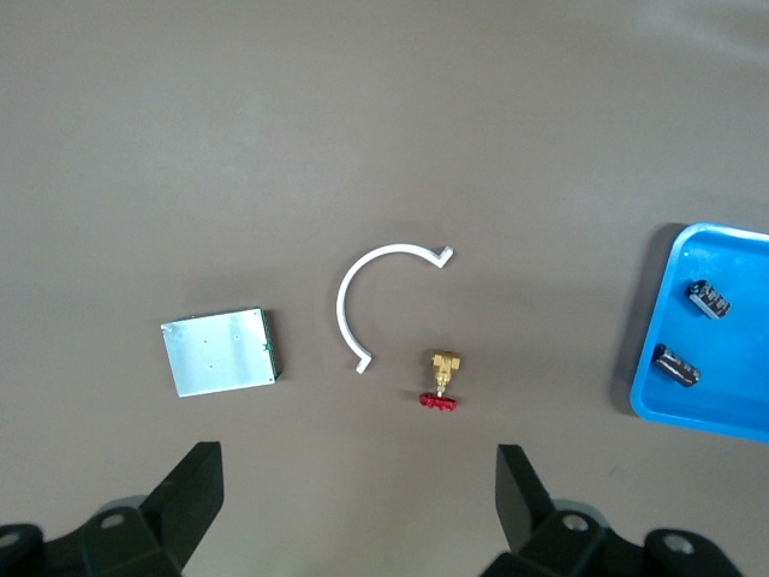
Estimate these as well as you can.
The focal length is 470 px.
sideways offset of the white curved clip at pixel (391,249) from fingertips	0.5 in right.
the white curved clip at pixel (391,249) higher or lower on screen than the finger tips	Higher.
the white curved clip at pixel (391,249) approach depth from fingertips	17.4 in.
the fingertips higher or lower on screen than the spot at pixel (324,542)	Higher.
